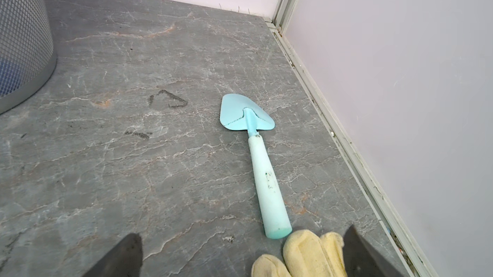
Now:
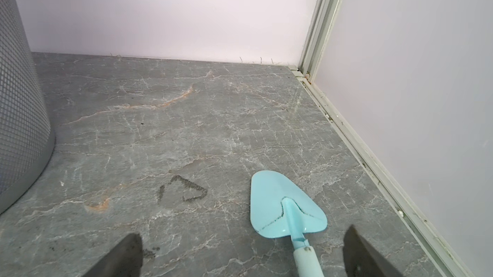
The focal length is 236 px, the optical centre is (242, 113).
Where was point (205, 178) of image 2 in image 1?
[185, 94]
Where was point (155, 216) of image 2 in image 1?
[147, 114]
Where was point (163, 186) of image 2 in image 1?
[153, 95]
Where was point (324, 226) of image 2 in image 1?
[272, 128]
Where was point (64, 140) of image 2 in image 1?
[64, 55]
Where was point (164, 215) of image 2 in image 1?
[154, 114]
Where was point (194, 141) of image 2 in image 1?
[177, 67]
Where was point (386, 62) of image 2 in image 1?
[341, 18]
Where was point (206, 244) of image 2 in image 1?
[186, 134]
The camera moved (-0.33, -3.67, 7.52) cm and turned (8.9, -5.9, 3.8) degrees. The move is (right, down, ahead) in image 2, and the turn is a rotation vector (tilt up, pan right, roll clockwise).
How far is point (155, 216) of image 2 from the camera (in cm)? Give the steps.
In image 1: (147, 114)
Lens distortion: small, but non-square pixels can throw off triangulation
Depth ≈ 22.0 cm
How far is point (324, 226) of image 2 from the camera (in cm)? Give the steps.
In image 1: (272, 128)
Lens distortion: small, but non-square pixels can throw off triangulation
Depth ≈ 21.3 cm
